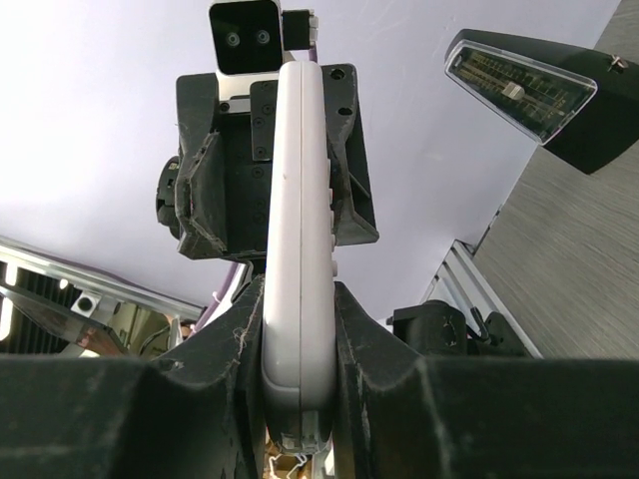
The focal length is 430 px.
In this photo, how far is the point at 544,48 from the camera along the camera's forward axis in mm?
444

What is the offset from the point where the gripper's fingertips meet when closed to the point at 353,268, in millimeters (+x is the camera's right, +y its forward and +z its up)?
(68, 626, -35)

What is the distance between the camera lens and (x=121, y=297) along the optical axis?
76.5 cm

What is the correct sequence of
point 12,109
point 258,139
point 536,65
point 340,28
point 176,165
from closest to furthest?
1. point 258,139
2. point 176,165
3. point 536,65
4. point 340,28
5. point 12,109

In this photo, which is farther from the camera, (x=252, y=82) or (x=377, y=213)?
(x=377, y=213)

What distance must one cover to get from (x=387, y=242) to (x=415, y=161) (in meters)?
0.149

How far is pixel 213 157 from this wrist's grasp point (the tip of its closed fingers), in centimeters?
9.7

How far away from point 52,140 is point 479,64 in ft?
2.089

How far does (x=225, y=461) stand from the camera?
0.070 m

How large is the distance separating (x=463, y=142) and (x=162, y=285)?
57.7 cm

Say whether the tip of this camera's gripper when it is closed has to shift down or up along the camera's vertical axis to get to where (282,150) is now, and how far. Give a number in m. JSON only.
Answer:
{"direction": "up", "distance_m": 0.044}

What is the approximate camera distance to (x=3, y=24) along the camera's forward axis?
0.609 meters

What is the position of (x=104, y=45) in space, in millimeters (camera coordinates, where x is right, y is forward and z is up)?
(-316, 621, 285)

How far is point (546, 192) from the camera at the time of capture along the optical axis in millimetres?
553

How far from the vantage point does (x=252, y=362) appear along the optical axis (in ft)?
0.300

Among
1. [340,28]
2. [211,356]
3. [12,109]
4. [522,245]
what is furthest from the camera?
[12,109]

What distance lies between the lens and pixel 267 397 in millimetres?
92

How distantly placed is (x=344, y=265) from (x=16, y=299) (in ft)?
1.727

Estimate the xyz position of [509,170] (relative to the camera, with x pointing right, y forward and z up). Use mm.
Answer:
(307, 702, 112)

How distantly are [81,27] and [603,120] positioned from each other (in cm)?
67.9

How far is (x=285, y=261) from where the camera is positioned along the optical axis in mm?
107

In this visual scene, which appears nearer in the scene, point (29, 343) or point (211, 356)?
point (211, 356)

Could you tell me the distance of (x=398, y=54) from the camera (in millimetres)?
631

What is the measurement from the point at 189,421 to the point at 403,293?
771 mm

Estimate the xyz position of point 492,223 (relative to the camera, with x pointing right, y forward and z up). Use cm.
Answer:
(26.0, 65.4, 2.5)

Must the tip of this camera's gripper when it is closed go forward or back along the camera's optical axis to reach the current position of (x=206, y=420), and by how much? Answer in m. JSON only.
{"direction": "back", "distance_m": 0.093}
